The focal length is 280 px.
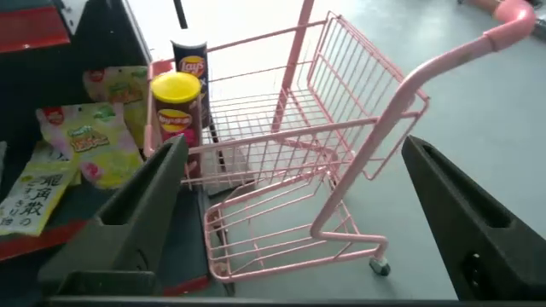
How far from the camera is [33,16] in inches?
12.96

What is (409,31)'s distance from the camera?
2280mm

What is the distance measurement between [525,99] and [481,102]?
261 mm

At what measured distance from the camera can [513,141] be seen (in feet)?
4.841

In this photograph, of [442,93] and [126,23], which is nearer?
[126,23]

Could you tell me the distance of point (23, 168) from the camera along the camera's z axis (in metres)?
0.709

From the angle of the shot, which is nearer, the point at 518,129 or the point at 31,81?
the point at 31,81

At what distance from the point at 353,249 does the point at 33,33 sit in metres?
1.026

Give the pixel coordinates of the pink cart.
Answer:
(401, 94)

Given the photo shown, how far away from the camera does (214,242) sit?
1.040m

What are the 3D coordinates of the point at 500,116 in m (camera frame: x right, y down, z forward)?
(1.277, -0.228, 1.589)

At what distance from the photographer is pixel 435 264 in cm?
105.3

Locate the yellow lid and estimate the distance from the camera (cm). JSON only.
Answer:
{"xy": [177, 86], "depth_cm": 40.4}

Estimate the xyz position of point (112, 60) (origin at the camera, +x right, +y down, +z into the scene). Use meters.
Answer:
(-0.382, -0.231, 0.673)

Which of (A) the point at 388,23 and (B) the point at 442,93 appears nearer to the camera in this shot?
(B) the point at 442,93

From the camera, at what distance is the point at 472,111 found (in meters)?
1.619

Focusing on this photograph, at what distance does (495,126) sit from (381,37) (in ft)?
3.599

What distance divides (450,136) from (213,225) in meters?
1.300

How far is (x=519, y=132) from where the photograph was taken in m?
1.513
